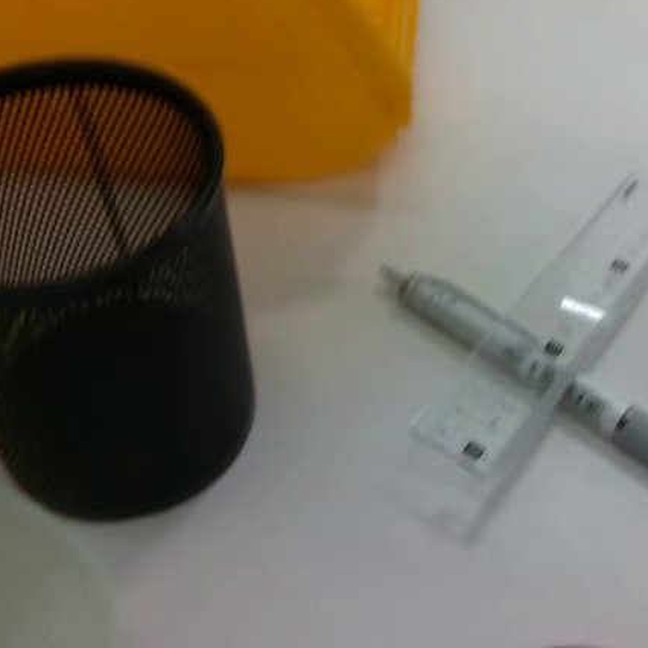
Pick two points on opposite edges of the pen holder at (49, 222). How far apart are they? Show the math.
Real size ≈ 12.4 cm
Edge pixels: (31, 66), (88, 517)
Size in pixels = sqrt((88 - 31)^2 + (517 - 66)^2) = 455 px
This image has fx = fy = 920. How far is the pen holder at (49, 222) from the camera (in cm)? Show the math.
Distance = focal length * real size / size in pixels = 920 * 12.4 / 455 = 25.1 cm
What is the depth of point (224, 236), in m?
0.225
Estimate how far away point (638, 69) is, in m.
0.408
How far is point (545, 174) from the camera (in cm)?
36.4
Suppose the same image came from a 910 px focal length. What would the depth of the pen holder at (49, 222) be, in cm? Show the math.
Distance = focal length * real size / size in pixels = 910 * 12.4 / 455 = 24.8 cm
